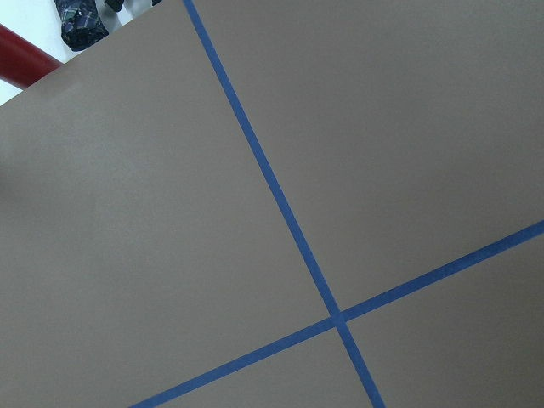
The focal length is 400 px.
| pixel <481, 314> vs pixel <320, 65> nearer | pixel <481, 314> |
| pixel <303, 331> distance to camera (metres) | 0.37 |
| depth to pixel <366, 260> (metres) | 0.37 |
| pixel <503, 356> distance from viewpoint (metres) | 0.33 |
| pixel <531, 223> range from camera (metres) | 0.34 |
